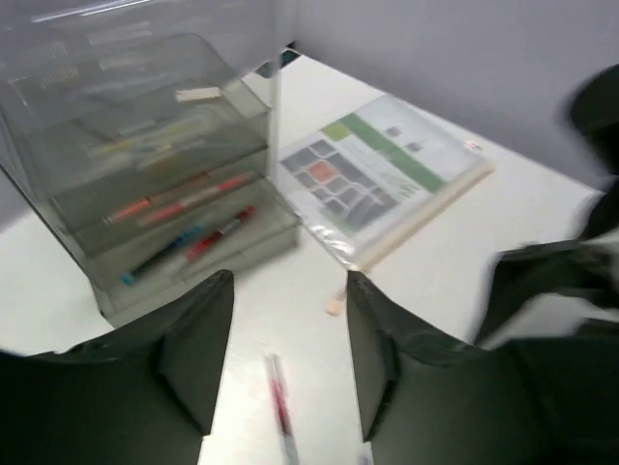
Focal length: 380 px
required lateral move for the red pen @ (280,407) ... left
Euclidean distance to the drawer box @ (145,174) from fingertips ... 28.5 centimeters
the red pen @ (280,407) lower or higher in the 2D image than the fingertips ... lower
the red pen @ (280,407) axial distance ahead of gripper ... 2.9 centimeters
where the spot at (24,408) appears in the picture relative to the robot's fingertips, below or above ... below
